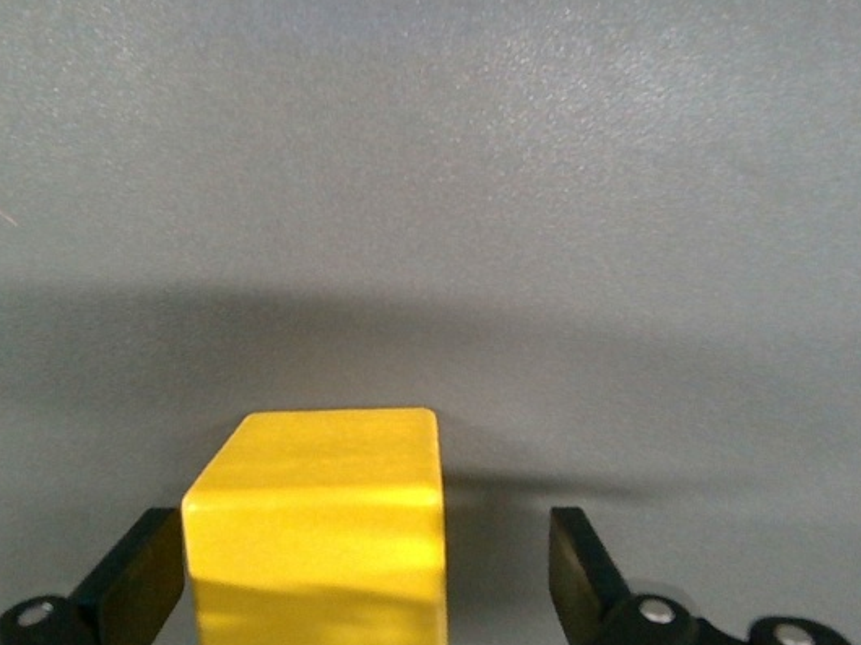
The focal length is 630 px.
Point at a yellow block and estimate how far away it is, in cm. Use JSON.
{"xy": [315, 512], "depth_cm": 11.2}
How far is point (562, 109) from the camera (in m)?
0.153
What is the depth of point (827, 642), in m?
0.093
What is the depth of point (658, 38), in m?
0.150
